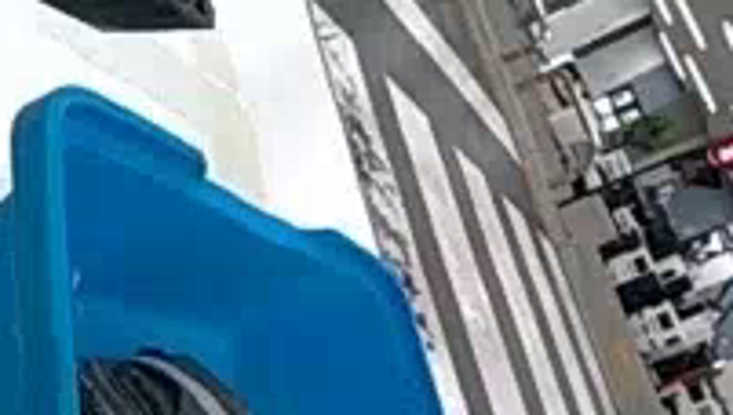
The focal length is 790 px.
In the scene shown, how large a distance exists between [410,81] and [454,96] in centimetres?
115.7

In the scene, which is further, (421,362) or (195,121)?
(195,121)

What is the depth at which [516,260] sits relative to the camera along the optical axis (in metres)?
5.046

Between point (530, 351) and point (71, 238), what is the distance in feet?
13.626

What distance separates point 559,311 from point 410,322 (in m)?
5.501

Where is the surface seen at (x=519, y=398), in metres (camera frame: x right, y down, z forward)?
(0.732, 0.912, 3.669)

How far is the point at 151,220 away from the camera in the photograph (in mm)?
305

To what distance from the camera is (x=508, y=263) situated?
185.39 inches

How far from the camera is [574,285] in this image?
681.2cm

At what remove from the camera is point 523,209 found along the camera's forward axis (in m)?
6.152

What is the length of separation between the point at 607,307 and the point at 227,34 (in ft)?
23.797

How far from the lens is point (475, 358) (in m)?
3.344

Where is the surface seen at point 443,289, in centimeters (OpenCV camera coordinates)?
(32.9, 34.4, 329.7)

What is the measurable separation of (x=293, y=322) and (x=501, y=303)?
149.65 inches

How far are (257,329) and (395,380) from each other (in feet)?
0.239

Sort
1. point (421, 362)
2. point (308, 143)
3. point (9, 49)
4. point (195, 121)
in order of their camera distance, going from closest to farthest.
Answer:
point (9, 49) → point (421, 362) → point (195, 121) → point (308, 143)

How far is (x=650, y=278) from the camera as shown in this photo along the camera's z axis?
912.0cm

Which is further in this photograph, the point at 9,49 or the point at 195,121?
the point at 195,121

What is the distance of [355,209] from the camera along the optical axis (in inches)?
25.53

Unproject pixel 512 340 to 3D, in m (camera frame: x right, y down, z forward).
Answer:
(0.750, 0.681, 3.960)

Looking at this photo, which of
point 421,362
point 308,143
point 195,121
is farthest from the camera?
point 308,143

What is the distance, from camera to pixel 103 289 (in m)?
0.327
